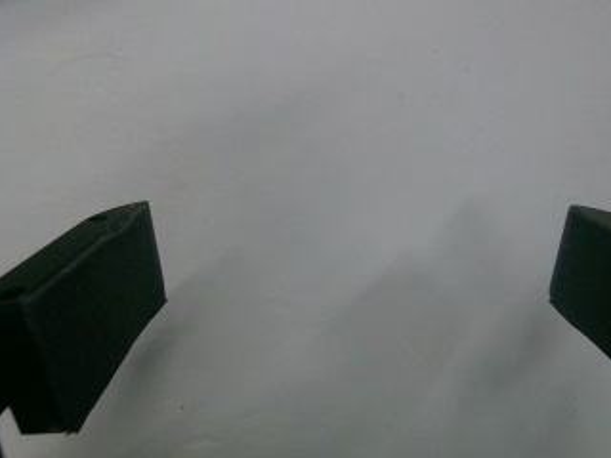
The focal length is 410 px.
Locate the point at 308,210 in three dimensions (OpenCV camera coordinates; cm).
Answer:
(0.1, -0.5, 12.2)

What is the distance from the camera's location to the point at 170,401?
0.10 metres

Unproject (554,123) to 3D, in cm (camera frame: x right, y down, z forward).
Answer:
(8.7, -3.7, 13.9)

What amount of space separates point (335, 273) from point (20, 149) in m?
0.10

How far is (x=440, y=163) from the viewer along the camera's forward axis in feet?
0.43

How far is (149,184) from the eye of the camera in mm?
125

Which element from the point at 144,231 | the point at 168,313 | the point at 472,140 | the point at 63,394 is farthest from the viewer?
the point at 472,140

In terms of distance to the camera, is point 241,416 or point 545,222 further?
point 545,222

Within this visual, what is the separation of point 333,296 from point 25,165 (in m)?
0.10

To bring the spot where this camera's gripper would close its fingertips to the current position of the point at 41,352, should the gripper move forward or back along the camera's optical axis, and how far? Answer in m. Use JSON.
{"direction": "back", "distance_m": 0.052}

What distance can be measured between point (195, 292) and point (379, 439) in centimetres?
5.9

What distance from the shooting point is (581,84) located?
14.8 cm

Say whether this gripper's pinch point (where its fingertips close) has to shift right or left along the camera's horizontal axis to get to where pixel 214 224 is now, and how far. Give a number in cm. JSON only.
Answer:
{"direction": "left", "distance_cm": 4.2}

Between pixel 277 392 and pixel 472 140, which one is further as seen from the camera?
pixel 472 140

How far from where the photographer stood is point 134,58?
0.474 ft

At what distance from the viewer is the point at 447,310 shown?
11.1 cm

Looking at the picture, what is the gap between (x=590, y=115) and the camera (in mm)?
142

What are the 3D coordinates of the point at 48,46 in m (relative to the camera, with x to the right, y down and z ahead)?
(-0.088, -0.063, 0.146)

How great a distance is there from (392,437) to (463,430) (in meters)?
0.02

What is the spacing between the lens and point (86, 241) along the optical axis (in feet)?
0.24

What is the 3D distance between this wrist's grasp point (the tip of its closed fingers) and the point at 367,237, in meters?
0.008

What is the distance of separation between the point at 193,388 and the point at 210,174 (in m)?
0.06

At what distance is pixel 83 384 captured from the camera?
0.07 metres

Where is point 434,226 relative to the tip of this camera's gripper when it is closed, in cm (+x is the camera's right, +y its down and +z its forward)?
(2.2, -0.7, 0.9)

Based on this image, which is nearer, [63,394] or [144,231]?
[63,394]

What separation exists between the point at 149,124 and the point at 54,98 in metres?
0.03

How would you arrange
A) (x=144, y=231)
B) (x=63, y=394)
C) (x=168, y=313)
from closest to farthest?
1. (x=63, y=394)
2. (x=144, y=231)
3. (x=168, y=313)
